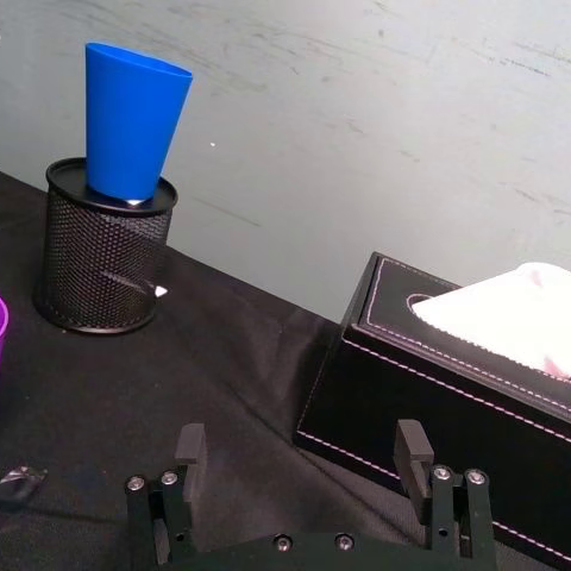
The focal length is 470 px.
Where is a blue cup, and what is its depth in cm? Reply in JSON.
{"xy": [137, 92], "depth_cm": 25.8}
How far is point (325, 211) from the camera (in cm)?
67.5
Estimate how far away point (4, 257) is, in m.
0.37
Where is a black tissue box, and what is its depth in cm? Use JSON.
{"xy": [559, 445], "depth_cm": 24.4}
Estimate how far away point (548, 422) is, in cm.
24.1
